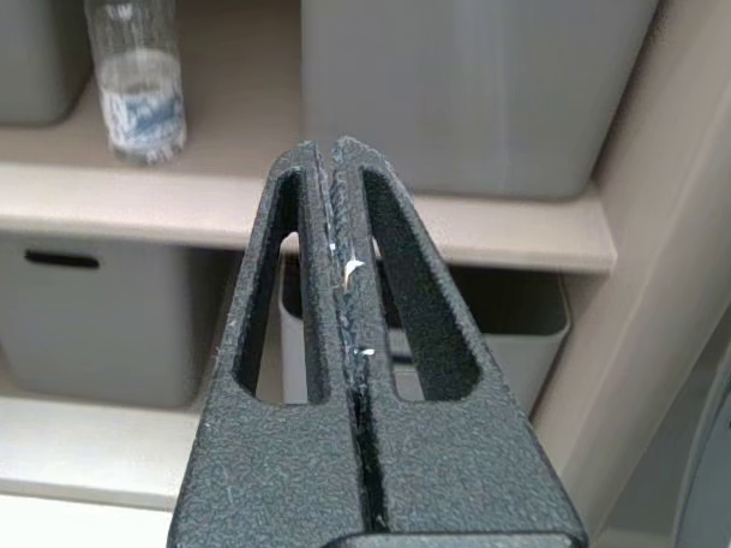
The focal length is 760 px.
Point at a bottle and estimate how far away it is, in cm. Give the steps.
Location: (130, 0)
Endpoints: (92, 52), (176, 45)
Size in pixels = √((176 − 92)² + (52 − 45)²) = 84 px
True size ≈ 6.6 cm
Distance = focal length × true size ÷ size in pixels = 760 × 6.6 ÷ 84 = 59.7 cm
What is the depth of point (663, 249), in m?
0.51
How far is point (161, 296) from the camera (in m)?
0.80
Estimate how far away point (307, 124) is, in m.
0.60
